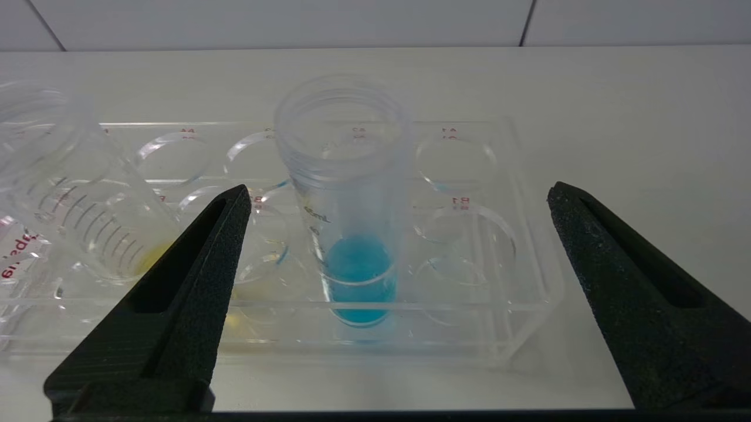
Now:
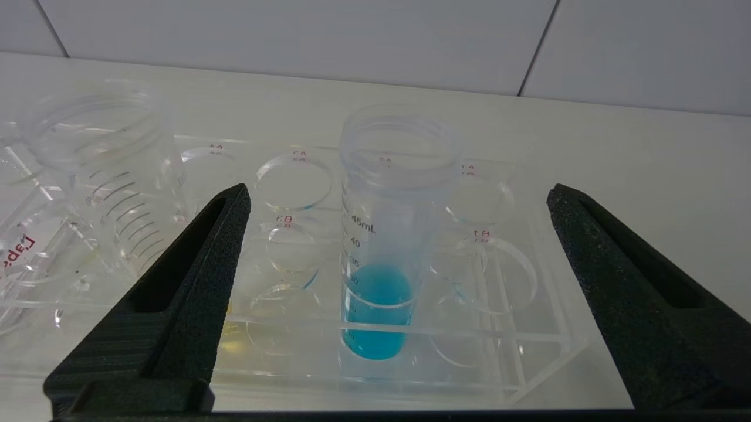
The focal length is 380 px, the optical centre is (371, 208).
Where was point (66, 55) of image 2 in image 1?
[62, 48]
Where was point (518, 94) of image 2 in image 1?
[520, 42]
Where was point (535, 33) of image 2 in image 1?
out of view
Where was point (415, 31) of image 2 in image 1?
out of view
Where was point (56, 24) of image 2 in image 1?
[46, 19]
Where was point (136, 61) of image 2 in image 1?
[128, 49]
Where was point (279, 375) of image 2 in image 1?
[276, 343]
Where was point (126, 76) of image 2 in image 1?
[120, 64]
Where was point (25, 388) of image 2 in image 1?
[46, 364]
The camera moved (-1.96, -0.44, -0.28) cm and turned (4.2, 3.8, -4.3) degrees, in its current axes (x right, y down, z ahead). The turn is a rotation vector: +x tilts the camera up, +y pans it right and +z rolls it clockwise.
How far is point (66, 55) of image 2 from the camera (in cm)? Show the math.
Match in image 1: (62, 48)
Lens distortion: small
With the camera's turn undone = (62, 48) rotated by (-4.2, -3.8, 4.3) degrees = (41, 48)
Disparity in x = 41 - 66 = -25 px
Pixels from centre = 41 - 371 = -330 px
Depth = (focal length × move right - pixels from centre × move ahead) / disparity = (380 × (-1.96) - (-330) × (-0.28)) / (-25) = (-744.8 - 92.4) / (-25) = -837.2 / (-25) = 33.5 cm
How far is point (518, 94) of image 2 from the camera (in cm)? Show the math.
Match in image 1: (520, 42)
Lens distortion: small
With the camera's turn undone = (520, 42) rotated by (-4.2, -3.8, 4.3) degrees = (498, 88)
Disparity in x = 498 - 518 = -20 px
Pixels from centre = 498 - 371 = 127 px
Depth = (focal length × move right - pixels from centre × move ahead) / disparity = (380 × (-1.96) - 127 × (-0.28)) / (-20) = (-744.8 - (-35.56)) / (-20) = -709.24 / (-20) = 35.5 cm
